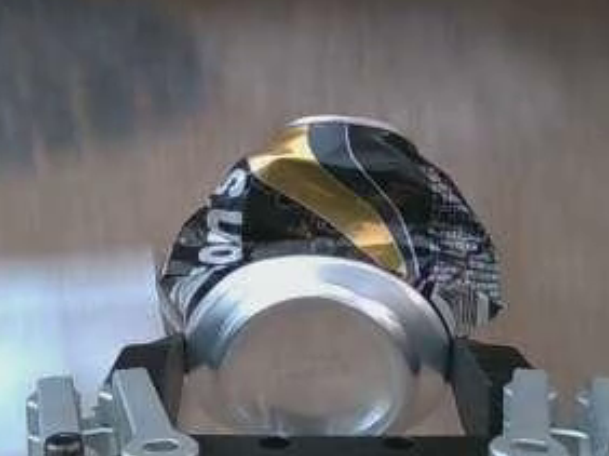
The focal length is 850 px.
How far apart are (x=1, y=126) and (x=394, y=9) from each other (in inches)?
18.81

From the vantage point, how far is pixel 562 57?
845 mm

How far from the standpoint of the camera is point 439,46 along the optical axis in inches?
32.56

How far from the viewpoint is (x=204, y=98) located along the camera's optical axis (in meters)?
0.664

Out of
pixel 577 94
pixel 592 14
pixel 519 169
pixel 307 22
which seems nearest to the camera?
pixel 519 169

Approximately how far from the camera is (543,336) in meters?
0.467

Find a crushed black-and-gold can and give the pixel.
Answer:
(340, 230)

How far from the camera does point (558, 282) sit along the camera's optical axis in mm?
512

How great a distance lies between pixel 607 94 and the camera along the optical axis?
30.71 inches

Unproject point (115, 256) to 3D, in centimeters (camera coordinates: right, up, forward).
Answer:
(-10.7, -1.6, 47.7)

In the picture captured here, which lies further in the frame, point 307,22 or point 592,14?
point 592,14

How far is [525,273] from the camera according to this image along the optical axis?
51.6cm

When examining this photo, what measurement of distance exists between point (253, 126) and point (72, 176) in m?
0.150

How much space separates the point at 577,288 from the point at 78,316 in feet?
0.955

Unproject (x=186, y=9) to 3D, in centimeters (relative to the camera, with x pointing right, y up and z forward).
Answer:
(-11.8, 21.9, 83.2)

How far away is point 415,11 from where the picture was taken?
90.9 centimetres

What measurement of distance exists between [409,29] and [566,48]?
165mm
